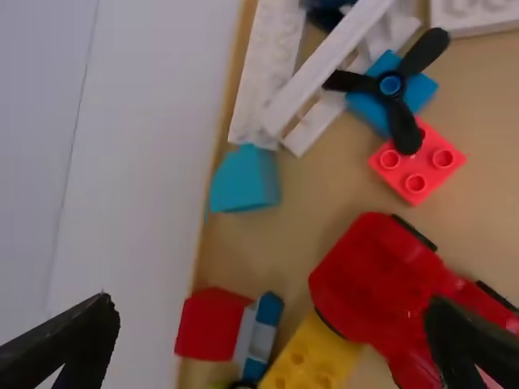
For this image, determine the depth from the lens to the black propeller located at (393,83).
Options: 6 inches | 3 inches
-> 6 inches
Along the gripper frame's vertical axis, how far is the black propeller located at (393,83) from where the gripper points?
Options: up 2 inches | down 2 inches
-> up 2 inches
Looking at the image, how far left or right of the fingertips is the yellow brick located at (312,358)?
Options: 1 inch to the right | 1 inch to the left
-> 1 inch to the right
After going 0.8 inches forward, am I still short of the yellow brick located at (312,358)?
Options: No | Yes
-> Yes
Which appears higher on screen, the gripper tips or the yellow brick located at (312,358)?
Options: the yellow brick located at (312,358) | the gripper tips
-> the gripper tips
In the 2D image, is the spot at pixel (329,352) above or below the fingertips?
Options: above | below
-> below
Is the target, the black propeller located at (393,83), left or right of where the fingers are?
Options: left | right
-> right
